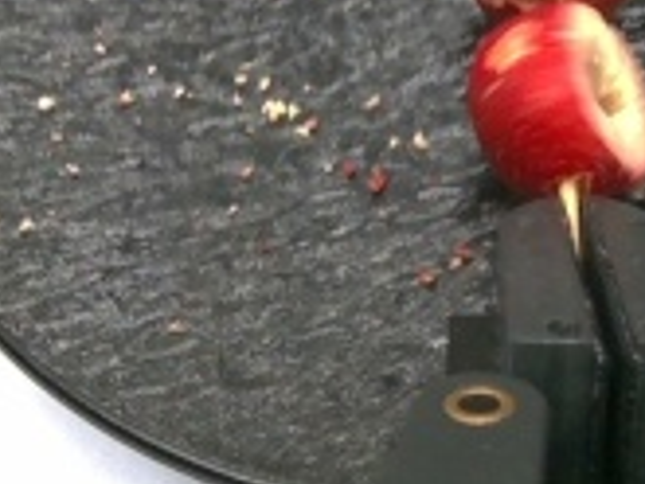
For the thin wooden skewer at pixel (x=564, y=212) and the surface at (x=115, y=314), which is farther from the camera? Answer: The surface at (x=115, y=314), by depth.
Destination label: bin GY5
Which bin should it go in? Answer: It should go in bin GY5.
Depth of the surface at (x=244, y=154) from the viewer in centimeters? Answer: 14.6 cm from the camera.
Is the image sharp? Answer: No, the image is low in resolution and looks somewhat blurry.
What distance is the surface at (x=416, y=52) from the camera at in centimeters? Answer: Depth: 15.2 cm.
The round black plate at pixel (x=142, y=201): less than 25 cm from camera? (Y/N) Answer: Y
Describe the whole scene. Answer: A dark, textured surface with a curved edge fills most of the view, with small pale and reddish crumbs scattered over it. At the right, a dark gripper is by a thin, pale stick that meets a shiny red fruit piece with a pale cut face. A white area shows beyond the curved edge at the lower left.
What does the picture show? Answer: It shows a gripper close to red, apple-like fruit pieces on a dark, textured round surface scattered with crumbs.
